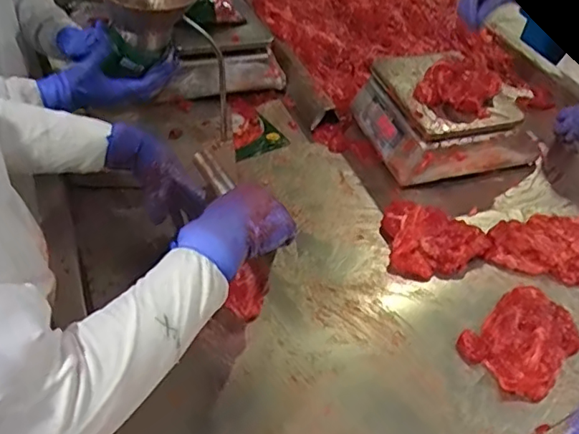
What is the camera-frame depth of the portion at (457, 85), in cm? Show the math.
Opposite edges: (414, 88), (488, 114)
True size across the view ≈ 12.9 cm
Size in the image = √((488 - 414)² + (114 - 88)²) = 78 px
Focal length ≈ 570 px
Distance = focal length × true size / size in the image = 570 × 12.9 / 78 = 94.3 cm
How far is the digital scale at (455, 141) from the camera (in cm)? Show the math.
Opposite edges: (353, 116), (524, 116)
True size across the view ≈ 30.2 cm
Size in the image = 524 - 353 = 171 px
Distance = focal length × true size / size in the image = 570 × 30.2 / 171 = 100.7 cm
